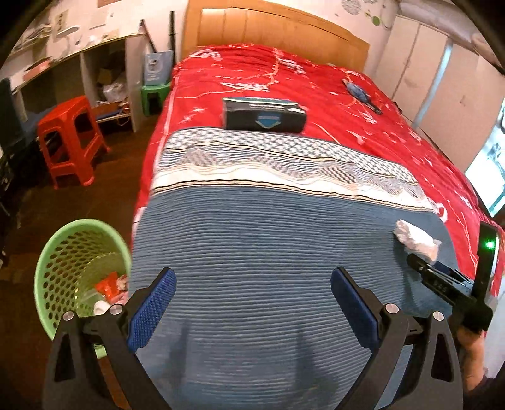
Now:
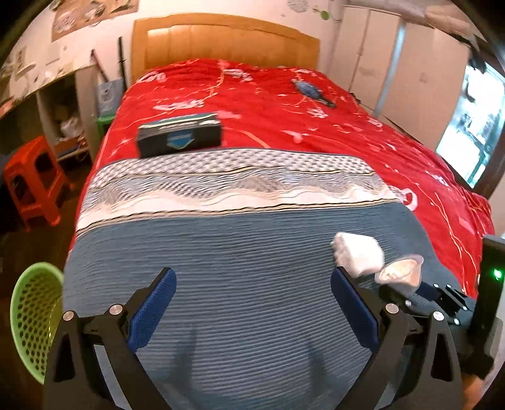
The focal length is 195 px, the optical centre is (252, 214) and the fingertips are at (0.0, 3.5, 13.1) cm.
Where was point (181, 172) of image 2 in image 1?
[271, 150]
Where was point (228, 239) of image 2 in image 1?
[326, 216]
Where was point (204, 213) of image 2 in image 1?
[302, 190]
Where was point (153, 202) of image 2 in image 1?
[253, 172]
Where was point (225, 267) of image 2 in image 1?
[327, 239]
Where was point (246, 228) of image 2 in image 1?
[338, 209]
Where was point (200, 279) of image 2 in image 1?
[308, 246]
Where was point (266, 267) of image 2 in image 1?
[354, 243]
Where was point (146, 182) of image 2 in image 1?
[239, 152]
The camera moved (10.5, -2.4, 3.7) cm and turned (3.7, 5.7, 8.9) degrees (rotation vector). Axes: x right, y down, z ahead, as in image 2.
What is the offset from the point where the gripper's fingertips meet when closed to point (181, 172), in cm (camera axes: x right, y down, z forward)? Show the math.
Match in image 1: (271, 150)
Lens distortion: too large to triangulate
Estimated depth ≈ 31.3 cm
Right of the camera ≈ -12.1 cm
Down from the camera ≈ -7.2 cm
Offset = (right, down, depth) − fingertips = (-12.1, -7.2, 31.3) − (0.0, 3.5, 13.1) = (-12.1, -10.7, 18.2) cm
Between the fingers? no
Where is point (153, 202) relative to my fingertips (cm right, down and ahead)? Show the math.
Match in image 1: (253, 172)
Lens distortion: too large to triangulate
Estimated depth ≈ 25.0 cm
Right of the camera ≈ -13.9 cm
Down from the camera ≈ -1.7 cm
Offset = (right, down, depth) − fingertips = (-13.9, -1.7, 25.0) − (0.0, 3.5, 13.1) = (-13.9, -5.2, 11.9) cm
Between the fingers? no
